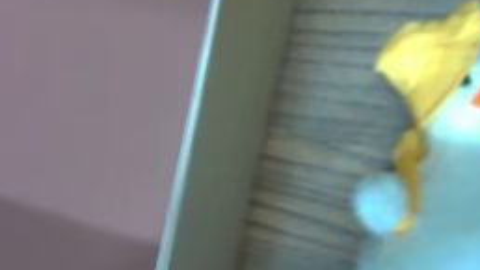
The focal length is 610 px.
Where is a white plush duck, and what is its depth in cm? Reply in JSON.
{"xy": [462, 216], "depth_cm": 20.4}
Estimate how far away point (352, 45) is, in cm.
27.3
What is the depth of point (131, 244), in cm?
29.5
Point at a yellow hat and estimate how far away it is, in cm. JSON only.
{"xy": [428, 56], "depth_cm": 22.1}
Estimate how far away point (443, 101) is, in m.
0.22
